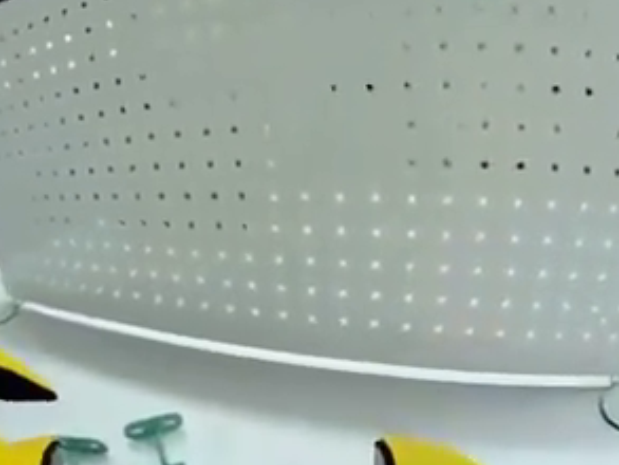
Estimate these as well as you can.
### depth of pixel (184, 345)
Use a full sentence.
The z-distance from the camera to pixel (184, 345) is 415 mm.

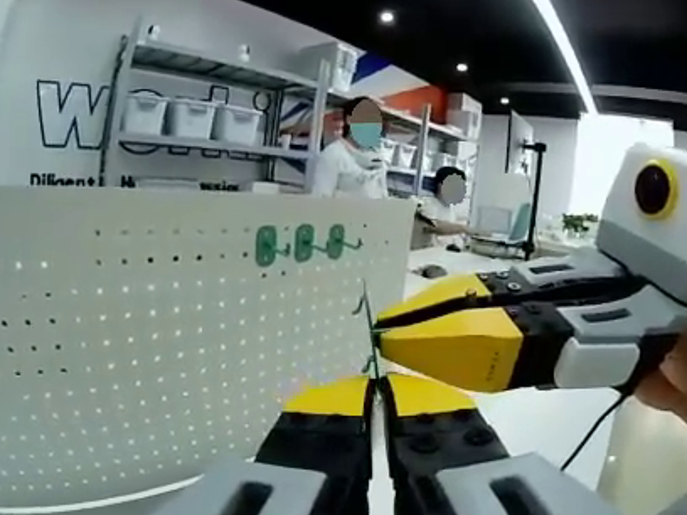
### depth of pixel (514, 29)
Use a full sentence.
The z-distance from the camera to pixel (514, 29) is 2901 mm.

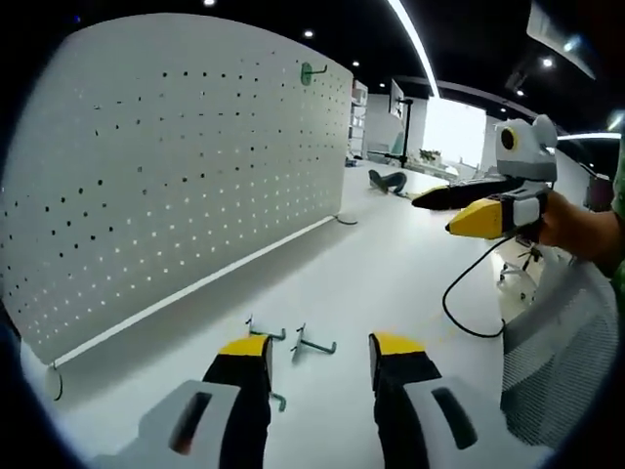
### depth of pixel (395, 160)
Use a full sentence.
The z-distance from the camera to pixel (395, 160) is 2054 mm.

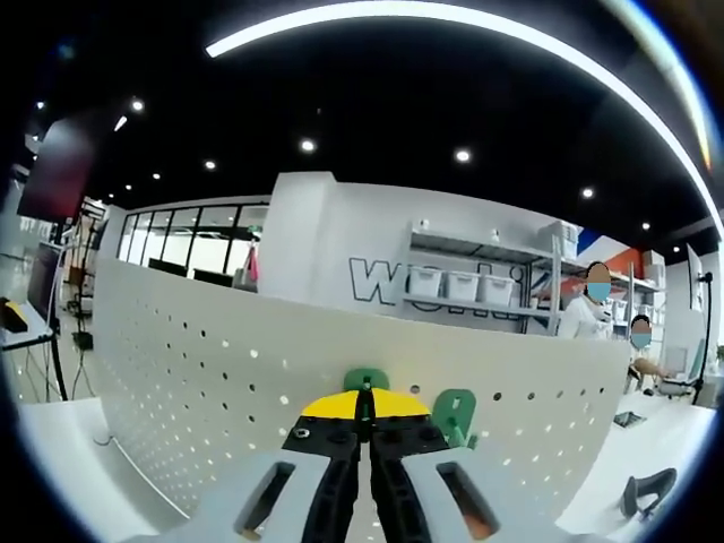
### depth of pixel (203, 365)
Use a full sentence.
The z-distance from the camera to pixel (203, 365) is 146 mm.

